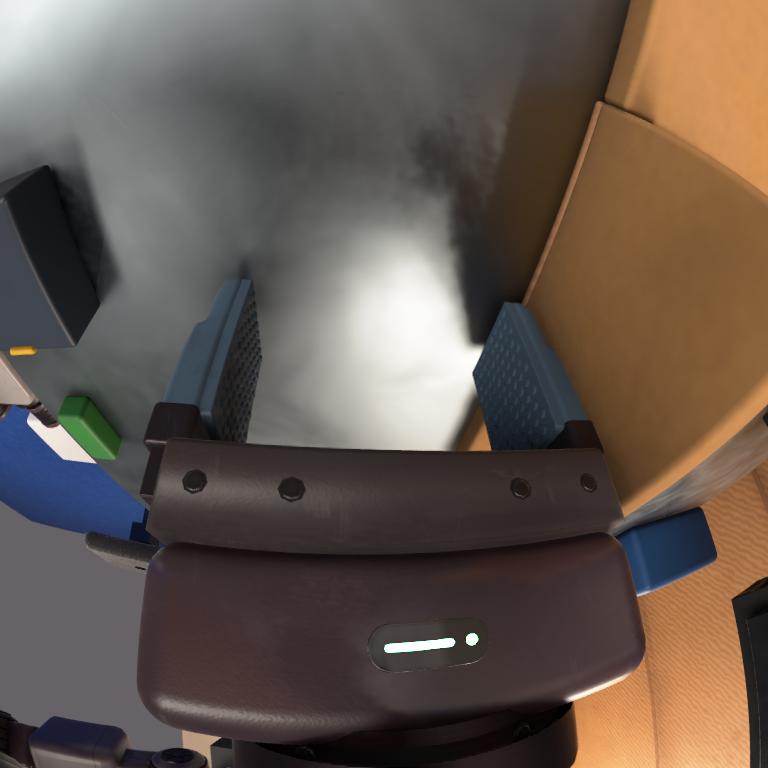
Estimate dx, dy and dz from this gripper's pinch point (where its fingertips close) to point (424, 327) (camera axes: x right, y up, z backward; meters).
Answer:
(0.018, 0.002, -0.009)

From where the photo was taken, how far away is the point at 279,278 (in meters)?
0.116

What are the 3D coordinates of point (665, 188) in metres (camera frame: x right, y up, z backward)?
(0.060, 0.042, -0.056)

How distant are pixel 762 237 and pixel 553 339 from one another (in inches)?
2.96

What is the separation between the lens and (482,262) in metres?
0.117

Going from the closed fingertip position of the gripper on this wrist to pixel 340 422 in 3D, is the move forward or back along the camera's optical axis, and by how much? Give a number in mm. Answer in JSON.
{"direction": "forward", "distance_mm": 55}

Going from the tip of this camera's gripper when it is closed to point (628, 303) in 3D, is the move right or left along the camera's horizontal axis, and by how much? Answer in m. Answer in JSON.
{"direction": "right", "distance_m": 0.061}

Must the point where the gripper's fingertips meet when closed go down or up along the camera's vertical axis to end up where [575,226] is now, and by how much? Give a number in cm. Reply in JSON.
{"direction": "up", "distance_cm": 2.7}

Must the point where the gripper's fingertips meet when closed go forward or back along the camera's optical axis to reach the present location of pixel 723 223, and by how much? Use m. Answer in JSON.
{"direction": "back", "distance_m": 0.087}

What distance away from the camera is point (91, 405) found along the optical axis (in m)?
0.154

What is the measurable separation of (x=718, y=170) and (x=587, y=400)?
0.221 ft

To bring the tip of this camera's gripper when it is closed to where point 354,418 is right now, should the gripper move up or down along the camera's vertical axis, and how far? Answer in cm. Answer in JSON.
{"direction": "down", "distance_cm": 3.6}

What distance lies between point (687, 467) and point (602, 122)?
0.292 ft

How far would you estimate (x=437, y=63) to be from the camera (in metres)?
0.067

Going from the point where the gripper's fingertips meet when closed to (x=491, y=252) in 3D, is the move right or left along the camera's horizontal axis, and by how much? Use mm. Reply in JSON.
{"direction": "right", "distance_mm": 38}

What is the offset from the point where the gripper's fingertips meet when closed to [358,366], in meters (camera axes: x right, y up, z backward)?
(-0.008, -0.012, -0.023)

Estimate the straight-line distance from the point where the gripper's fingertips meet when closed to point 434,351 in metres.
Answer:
0.031

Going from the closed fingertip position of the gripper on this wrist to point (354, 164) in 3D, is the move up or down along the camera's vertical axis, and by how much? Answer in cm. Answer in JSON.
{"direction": "up", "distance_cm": 4.0}

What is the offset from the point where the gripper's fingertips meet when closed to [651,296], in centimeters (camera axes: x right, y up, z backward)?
(6.2, 0.0, 6.4)

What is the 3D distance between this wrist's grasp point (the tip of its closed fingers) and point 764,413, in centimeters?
42.9
